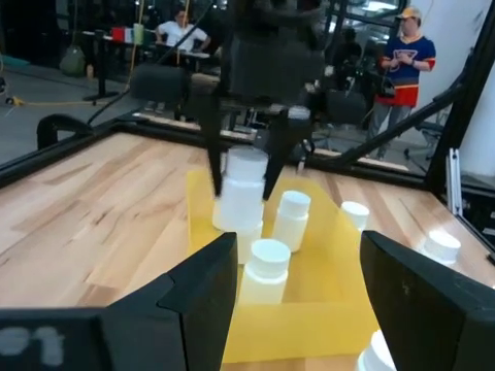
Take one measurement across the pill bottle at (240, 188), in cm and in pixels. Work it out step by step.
Real size ~ 3.6 cm
Edges: (221, 187), (262, 191)
Size in pixels = sqrt((262 - 221)**2 + (191 - 187)**2) = 41 px
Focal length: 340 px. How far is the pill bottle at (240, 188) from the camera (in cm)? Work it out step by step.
Distance from the camera = focal length * real size / size in pixels = 340 * 3.6 / 41 = 29.9 cm
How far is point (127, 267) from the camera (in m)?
0.343
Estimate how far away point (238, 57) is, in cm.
20.5
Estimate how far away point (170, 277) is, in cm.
7.3
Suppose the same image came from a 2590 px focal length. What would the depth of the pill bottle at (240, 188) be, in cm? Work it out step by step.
Distance from the camera = focal length * real size / size in pixels = 2590 * 3.6 / 41 = 227.4 cm
